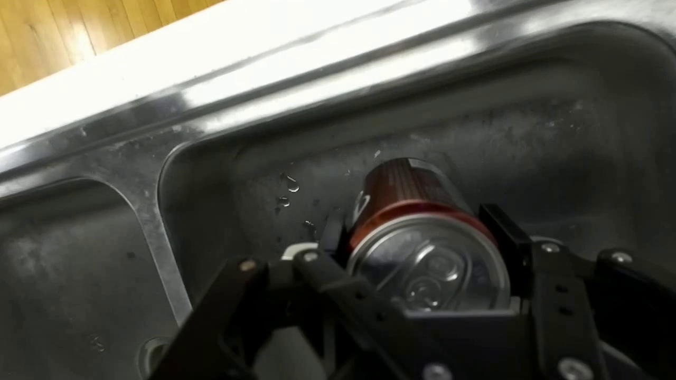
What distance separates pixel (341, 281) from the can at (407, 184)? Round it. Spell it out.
Six centimetres.
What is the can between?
The can is between the black fingers of the gripper.
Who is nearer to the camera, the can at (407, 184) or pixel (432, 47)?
The can at (407, 184).
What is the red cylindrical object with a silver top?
It is a drink can.
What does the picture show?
A black gripper is holding a red drink can over a metal double-basin sink.
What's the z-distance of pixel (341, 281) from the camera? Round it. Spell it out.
Ten centimetres.
